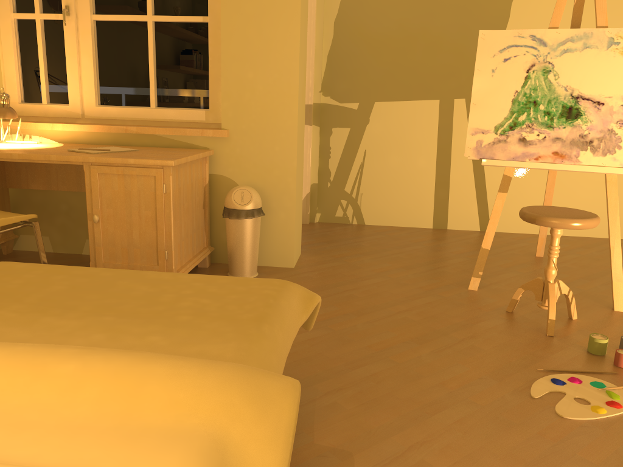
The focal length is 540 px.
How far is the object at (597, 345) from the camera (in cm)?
232.5
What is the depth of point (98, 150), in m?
2.933
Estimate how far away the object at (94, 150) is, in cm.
287.2
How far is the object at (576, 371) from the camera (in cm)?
214.9
